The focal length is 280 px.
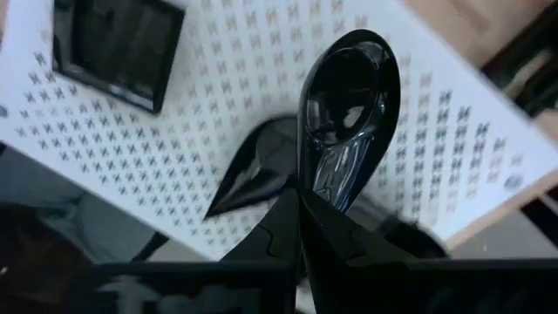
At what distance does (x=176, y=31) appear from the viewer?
0.143 metres

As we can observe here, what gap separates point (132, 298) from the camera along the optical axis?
0.035 m

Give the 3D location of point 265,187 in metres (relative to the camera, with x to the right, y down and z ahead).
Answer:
(-0.008, 0.020, 0.184)

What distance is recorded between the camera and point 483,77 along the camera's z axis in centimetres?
28.6

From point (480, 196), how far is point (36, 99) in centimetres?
30.6

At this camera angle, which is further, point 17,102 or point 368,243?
point 17,102

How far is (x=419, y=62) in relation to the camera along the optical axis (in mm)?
152

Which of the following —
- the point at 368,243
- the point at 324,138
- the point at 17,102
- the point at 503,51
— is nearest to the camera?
the point at 368,243

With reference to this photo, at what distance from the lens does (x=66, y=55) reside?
6.14 inches

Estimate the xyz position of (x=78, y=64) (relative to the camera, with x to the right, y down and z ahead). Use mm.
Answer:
(-113, -52, 159)

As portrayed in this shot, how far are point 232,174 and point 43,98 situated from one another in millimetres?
138

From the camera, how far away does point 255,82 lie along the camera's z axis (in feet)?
0.550

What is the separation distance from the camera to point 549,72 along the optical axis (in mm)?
269

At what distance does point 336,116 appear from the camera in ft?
0.408

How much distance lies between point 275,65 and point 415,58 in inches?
3.01

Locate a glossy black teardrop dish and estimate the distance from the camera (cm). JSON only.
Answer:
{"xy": [350, 104], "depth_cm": 12.5}

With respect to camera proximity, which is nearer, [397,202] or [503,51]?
[397,202]

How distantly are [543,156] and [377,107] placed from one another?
0.126 m
